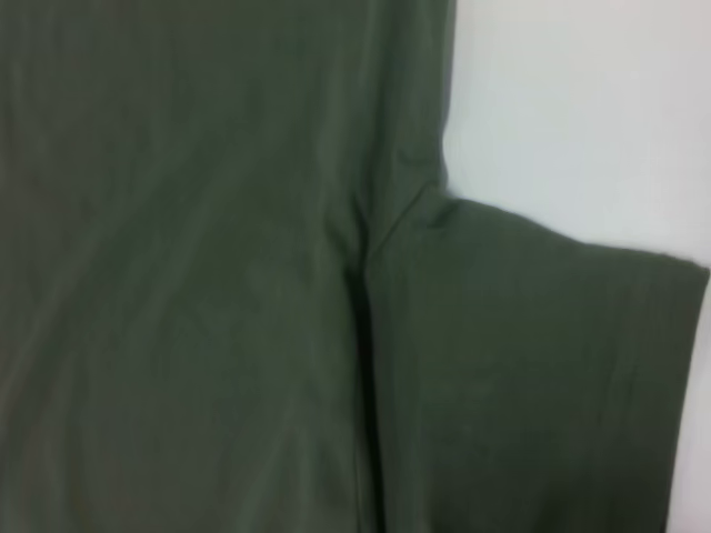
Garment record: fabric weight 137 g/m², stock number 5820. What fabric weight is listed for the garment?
137 g/m²
Next: the shirt at column 190, row 277 or the spot at pixel column 539, row 505, which is closer to the camera?
the spot at pixel column 539, row 505
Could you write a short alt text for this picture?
A slightly blurry close-up of dark green fabric, seemingly a shirt with a sleeve, lying on a white surface.
Tell me the distance from the camera to the spot at pixel column 199, row 190. In inches, please.
11.1in
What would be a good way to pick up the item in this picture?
Pinch a fold or edge of the fabric gently and lift slowly so it doesn't bunch up.
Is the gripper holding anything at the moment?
No gripper fingers are visible in the photo, so nothing can be seen being held.
